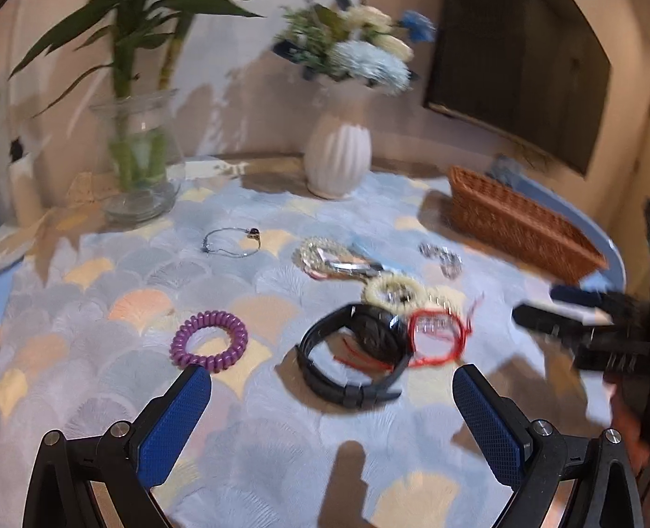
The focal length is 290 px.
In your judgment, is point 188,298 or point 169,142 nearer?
point 188,298

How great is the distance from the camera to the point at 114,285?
211 mm

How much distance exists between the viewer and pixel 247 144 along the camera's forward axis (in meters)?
0.432

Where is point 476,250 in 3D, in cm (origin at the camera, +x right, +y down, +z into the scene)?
(20.0, -2.0, 34.7)

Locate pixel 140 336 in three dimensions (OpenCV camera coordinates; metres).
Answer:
(-0.136, 0.051, 0.176)

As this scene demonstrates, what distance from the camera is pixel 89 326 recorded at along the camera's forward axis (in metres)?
0.170

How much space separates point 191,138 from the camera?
38.7 centimetres

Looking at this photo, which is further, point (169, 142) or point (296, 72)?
point (296, 72)

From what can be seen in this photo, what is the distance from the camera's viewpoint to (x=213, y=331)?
19.3 centimetres

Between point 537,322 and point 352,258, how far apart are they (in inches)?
7.26

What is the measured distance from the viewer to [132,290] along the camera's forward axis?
21.1cm

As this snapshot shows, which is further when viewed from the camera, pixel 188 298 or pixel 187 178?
pixel 187 178

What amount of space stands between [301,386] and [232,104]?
0.409 m

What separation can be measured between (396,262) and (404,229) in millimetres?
83

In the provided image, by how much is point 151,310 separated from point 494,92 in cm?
62.3

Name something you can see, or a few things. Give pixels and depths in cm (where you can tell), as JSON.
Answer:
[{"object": "red string bracelet", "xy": [436, 339]}, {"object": "black watch", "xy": [354, 355], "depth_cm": 19.4}, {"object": "purple coil hair tie", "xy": [209, 339]}, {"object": "metal hair clip", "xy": [347, 267], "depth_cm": 27.2}, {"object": "thin silver bangle", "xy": [230, 242]}, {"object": "cream bead bracelet", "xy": [394, 290]}]

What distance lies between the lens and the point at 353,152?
35.9 cm

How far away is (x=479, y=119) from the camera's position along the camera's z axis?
17.20 inches
